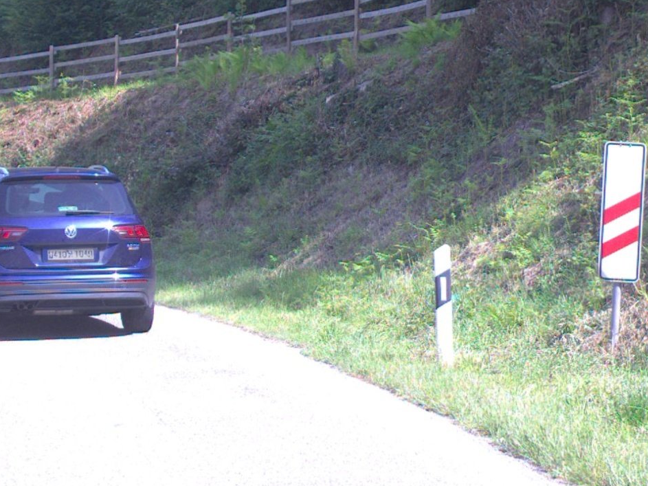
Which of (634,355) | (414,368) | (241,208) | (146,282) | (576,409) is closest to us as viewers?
(576,409)

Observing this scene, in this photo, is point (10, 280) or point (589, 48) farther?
point (589, 48)

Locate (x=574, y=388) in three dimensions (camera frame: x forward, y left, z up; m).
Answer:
(15.53, -1.66, -0.95)

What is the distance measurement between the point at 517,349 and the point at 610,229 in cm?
234

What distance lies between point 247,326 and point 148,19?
108ft

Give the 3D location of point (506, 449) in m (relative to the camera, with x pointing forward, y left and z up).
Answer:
(13.69, -1.06, -1.19)

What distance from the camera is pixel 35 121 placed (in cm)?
4843

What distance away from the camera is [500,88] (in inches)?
1115

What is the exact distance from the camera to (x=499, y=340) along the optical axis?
62.0 feet

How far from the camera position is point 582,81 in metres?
26.3

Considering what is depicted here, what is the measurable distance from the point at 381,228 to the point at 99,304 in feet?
22.6

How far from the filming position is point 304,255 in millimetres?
29613

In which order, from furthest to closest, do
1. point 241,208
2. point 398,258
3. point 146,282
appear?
point 241,208
point 398,258
point 146,282

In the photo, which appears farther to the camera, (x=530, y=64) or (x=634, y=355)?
(x=530, y=64)

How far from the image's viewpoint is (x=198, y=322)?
24.3 meters

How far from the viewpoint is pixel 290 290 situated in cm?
2729

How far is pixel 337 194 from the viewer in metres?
30.8

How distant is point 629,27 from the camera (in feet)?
86.5

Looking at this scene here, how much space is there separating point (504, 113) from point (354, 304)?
464 cm

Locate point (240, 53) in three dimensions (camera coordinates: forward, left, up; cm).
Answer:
(4158, 147, 331)

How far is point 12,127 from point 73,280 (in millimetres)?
27919

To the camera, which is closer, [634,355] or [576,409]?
[576,409]

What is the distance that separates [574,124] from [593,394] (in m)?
11.3
